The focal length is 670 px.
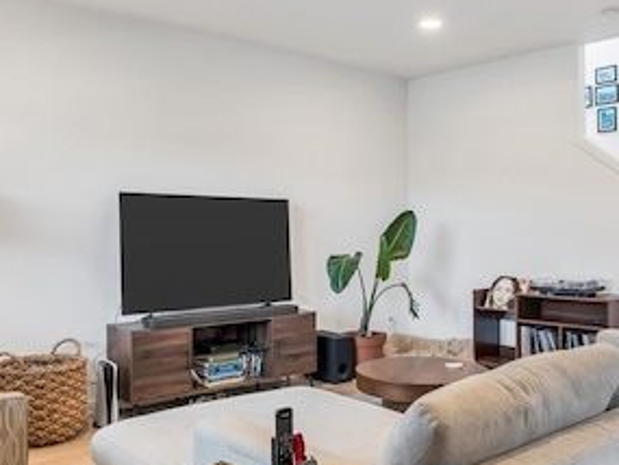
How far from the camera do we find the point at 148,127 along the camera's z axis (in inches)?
183

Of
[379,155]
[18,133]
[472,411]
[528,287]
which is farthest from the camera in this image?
[379,155]

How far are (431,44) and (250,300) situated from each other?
234 centimetres

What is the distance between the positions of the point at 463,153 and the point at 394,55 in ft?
3.45

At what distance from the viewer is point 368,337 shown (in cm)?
525

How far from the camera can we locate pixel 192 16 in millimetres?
4504

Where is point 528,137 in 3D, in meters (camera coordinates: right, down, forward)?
(1.78, -0.76, 5.27)

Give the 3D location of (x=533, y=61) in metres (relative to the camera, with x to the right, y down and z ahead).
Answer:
(1.80, -1.36, 5.21)

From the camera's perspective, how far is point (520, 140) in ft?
17.5

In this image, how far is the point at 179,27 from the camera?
476 centimetres

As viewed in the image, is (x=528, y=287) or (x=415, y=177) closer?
(x=528, y=287)

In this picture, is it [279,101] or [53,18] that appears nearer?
[53,18]

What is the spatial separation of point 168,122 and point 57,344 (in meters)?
1.62

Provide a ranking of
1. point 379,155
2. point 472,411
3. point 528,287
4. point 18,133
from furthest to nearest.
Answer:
point 379,155 → point 528,287 → point 18,133 → point 472,411

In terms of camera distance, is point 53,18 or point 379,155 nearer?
point 53,18

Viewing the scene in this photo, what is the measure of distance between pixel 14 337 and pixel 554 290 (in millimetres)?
3586

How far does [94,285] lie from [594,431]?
3.45 m

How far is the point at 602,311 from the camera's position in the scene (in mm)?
4563

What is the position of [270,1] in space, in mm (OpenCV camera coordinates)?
(-224, -1420, 4167)

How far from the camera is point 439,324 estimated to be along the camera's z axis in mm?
5858

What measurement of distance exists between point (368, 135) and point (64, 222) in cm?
269

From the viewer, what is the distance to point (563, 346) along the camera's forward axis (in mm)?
4588

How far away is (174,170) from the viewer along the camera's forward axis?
4.77 meters
